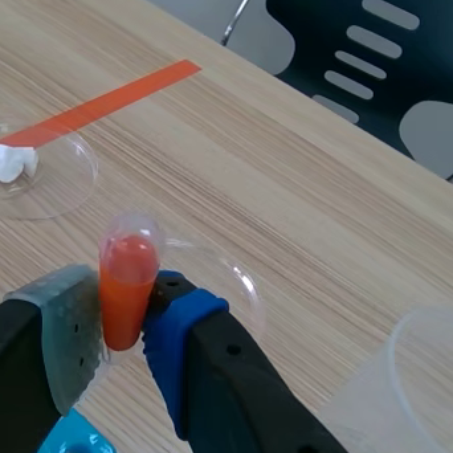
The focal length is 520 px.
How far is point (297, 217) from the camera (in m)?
0.373
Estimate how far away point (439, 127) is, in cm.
136.8
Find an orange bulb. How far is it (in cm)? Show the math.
Location: (125, 294)
Edges: (98, 292), (151, 292)
Span in pixels = 151 - 98 = 53 px
True span ≈ 1.1 cm
Distance from the camera = focal length * true span / span in pixels = 520 * 1.1 / 53 = 10.8 cm
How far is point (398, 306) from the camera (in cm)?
34.1
